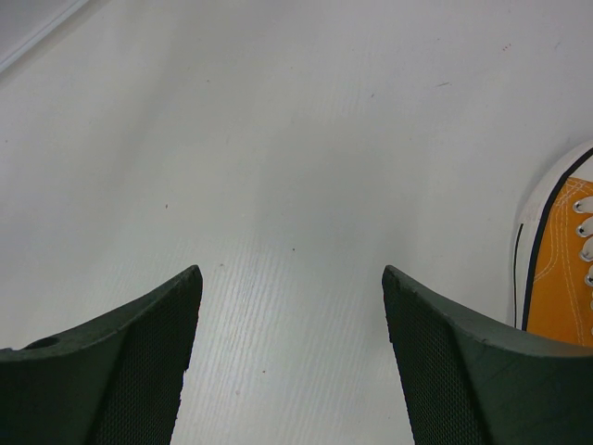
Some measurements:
[INFO] lens-to-surface at (246,372) distance: 304 mm.
[INFO] the surface at (219,316) depth (from camera): 318 mm.
[INFO] the surface at (213,122) distance from lens: 361 mm.
[INFO] the surface at (219,316) distance from the surface at (170,142): 181 mm.
